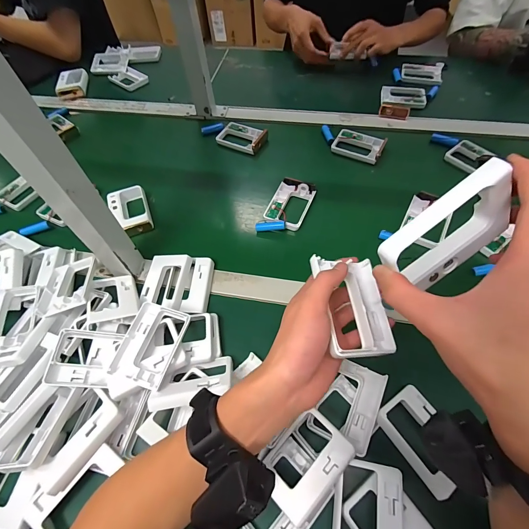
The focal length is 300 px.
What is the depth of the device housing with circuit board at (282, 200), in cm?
54.1
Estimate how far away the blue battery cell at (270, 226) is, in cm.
51.5
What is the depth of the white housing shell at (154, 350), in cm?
36.7
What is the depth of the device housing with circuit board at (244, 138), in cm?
64.6
